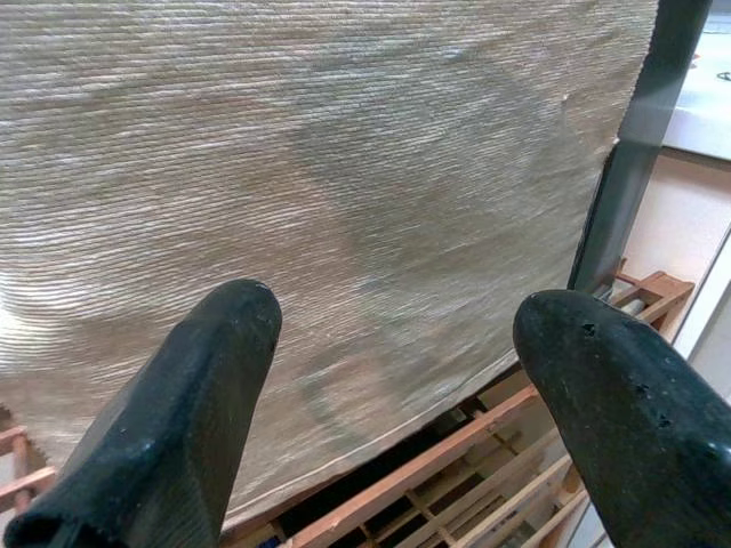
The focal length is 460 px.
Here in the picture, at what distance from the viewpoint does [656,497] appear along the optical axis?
2.45 inches

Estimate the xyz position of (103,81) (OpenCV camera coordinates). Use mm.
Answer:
(-69, -48, 120)

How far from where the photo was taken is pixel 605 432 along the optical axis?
7.2cm

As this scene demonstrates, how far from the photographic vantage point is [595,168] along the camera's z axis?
11.57 inches

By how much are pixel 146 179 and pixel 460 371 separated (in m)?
0.21

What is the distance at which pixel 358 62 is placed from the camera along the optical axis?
15.6cm

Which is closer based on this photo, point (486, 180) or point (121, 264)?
point (121, 264)

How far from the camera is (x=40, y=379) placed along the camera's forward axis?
152mm

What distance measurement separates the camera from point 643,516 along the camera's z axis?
65 mm

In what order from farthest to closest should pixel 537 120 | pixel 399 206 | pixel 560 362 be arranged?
pixel 537 120 > pixel 399 206 > pixel 560 362

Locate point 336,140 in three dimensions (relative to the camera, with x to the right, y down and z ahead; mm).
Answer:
(-10, -44, 163)

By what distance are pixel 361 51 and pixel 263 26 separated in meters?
0.04

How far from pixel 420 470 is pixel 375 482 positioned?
0.104 feet

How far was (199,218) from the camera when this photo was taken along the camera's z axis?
148mm

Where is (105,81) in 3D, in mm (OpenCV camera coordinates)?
(-68, -48, 120)

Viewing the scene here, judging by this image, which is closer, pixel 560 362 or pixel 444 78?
pixel 560 362

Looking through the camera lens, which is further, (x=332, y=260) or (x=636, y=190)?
(x=636, y=190)

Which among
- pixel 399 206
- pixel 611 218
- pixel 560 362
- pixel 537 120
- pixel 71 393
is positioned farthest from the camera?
pixel 611 218

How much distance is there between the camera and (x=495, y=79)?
0.20 metres

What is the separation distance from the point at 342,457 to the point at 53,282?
161 mm

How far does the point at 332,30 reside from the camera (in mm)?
147

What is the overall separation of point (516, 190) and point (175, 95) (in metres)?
0.17

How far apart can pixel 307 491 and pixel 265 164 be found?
16.9 cm
